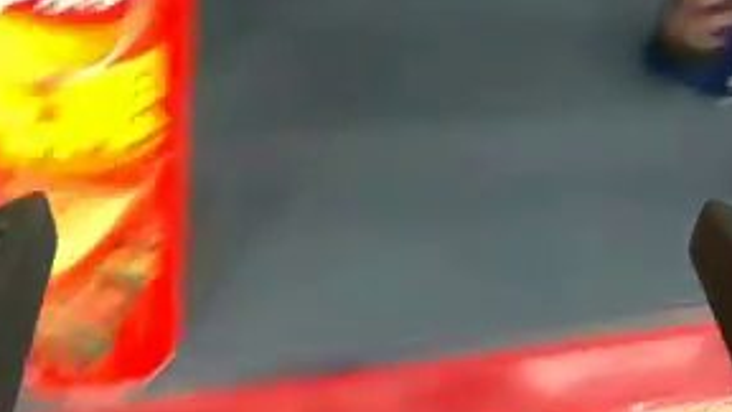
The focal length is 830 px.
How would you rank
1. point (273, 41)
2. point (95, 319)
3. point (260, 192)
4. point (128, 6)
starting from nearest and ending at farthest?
point (128, 6) → point (95, 319) → point (260, 192) → point (273, 41)

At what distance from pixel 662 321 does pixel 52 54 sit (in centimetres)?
26.8

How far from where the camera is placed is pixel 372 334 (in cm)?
31.8

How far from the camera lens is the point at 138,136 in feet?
0.670

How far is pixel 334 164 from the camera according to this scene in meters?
0.391

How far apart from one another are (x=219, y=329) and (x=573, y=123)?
234mm

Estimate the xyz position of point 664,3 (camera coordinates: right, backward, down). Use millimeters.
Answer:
(193, -562, -130)

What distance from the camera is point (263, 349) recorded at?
303 mm

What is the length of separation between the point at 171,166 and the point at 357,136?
7.50 inches

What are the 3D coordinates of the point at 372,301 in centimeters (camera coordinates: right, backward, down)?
(0.2, -33.0, 3.8)

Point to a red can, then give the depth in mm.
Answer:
[47,72], 182 mm

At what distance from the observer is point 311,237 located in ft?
1.156

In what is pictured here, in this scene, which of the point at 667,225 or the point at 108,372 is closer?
the point at 108,372

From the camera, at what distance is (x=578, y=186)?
409 mm

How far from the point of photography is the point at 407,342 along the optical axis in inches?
12.49

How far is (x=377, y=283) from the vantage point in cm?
33.8

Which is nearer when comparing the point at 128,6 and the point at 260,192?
the point at 128,6
